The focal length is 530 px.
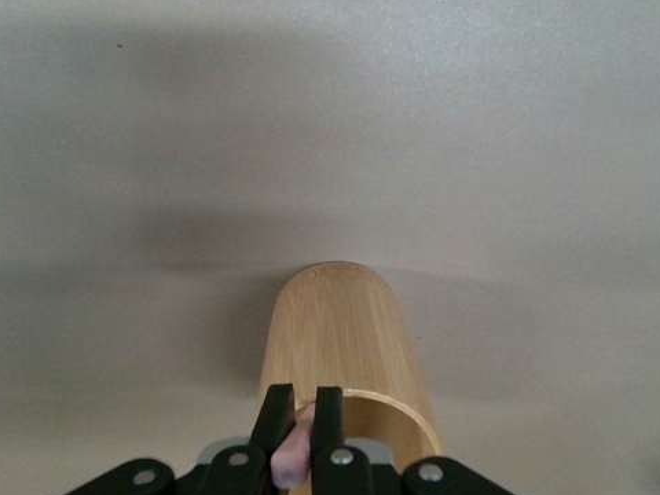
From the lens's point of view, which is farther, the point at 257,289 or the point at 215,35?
the point at 257,289

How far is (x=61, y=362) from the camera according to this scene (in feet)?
1.091

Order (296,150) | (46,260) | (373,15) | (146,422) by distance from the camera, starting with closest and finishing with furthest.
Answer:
(373,15) < (296,150) < (46,260) < (146,422)

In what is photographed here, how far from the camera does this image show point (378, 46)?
0.264 meters

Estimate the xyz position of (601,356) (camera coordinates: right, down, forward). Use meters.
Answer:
(0.173, 0.069, 0.338)

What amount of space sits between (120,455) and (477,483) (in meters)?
0.318

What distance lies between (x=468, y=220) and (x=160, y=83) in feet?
0.598

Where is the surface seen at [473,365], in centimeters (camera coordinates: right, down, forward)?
(9.1, 7.4, 33.9)

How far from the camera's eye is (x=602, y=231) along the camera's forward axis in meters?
0.305

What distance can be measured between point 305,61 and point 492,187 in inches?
4.85

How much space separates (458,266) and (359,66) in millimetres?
128

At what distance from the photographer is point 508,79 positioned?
27.1cm

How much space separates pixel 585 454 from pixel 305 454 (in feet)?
1.031

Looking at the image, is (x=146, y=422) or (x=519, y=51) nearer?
(x=519, y=51)

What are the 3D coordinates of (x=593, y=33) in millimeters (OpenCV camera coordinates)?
(135, -110, 263)

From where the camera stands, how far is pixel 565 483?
37.8 centimetres

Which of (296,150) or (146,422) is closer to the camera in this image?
(296,150)

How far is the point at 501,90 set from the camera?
27.3cm

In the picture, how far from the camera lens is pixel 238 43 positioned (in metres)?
0.263

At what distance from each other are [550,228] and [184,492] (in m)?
0.253

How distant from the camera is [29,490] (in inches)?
14.61

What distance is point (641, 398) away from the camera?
351 millimetres

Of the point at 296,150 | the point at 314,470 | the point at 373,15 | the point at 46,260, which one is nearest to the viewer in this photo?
the point at 314,470
